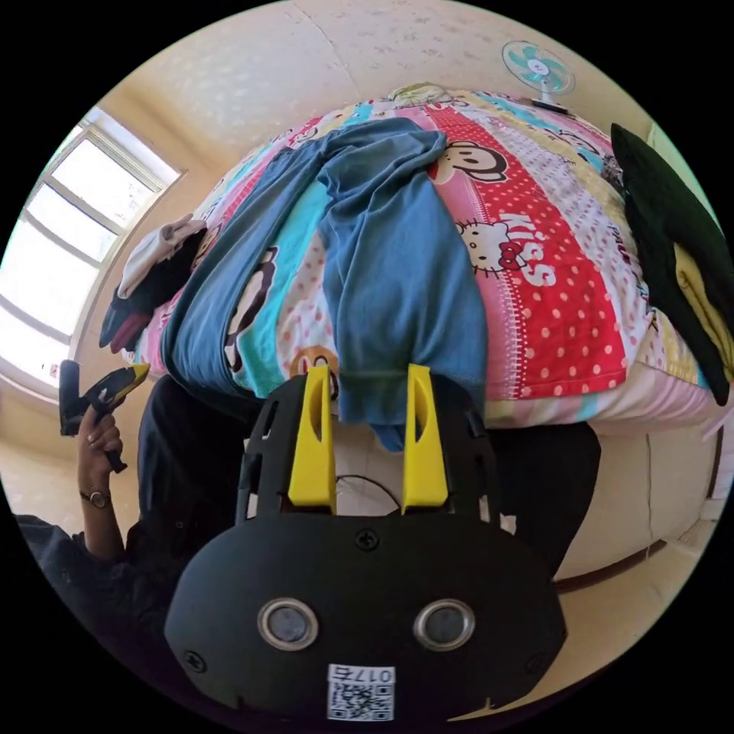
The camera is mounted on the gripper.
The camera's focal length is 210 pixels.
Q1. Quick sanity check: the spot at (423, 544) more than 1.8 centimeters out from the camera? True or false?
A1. true

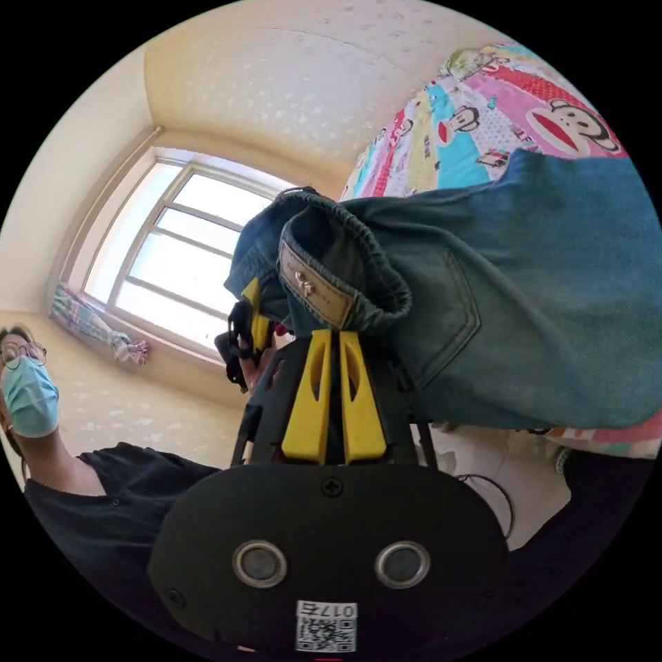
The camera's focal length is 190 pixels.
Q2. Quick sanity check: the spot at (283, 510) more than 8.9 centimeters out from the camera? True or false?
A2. false

